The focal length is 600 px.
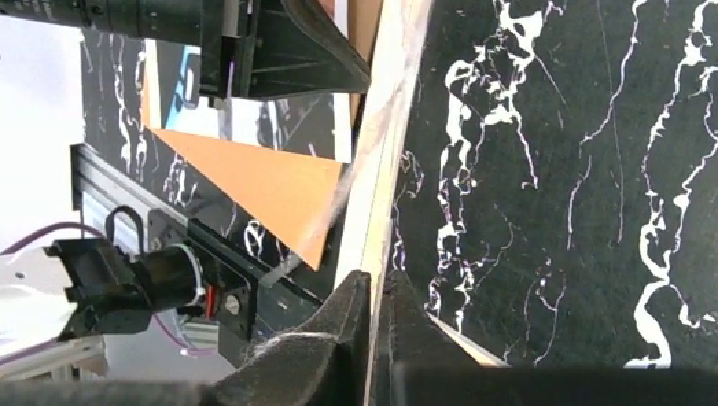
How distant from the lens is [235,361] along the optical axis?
0.617 metres

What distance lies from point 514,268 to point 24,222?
69.6cm

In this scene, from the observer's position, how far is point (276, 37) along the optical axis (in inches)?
13.18

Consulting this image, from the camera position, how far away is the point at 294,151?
480 mm

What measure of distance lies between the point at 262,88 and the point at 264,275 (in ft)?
0.766

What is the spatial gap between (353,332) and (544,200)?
0.825 feet

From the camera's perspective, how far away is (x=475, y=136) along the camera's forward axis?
0.358 m

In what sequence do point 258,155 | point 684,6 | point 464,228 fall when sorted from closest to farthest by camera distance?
point 684,6 → point 464,228 → point 258,155

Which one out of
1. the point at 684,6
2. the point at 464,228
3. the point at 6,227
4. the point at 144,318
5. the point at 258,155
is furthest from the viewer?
the point at 6,227

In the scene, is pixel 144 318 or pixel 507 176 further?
pixel 144 318

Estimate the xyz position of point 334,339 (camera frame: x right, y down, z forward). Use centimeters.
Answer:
(-0.4, 2.2, 9.7)

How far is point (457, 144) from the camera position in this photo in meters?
0.370

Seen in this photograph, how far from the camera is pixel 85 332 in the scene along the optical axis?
1.750 ft

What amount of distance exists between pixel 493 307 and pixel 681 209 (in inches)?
5.22

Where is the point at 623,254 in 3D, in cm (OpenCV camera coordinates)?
(13.9, 2.7, 30.3)

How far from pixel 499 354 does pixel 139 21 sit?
0.282m

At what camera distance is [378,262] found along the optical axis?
17.15 inches

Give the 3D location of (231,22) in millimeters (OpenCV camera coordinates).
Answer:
(-65, -92, 310)

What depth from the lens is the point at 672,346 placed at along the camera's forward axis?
0.958ft

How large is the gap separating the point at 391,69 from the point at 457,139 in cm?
6.8

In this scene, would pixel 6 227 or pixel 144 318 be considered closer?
pixel 144 318

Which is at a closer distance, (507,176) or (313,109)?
(507,176)

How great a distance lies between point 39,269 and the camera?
50.1cm
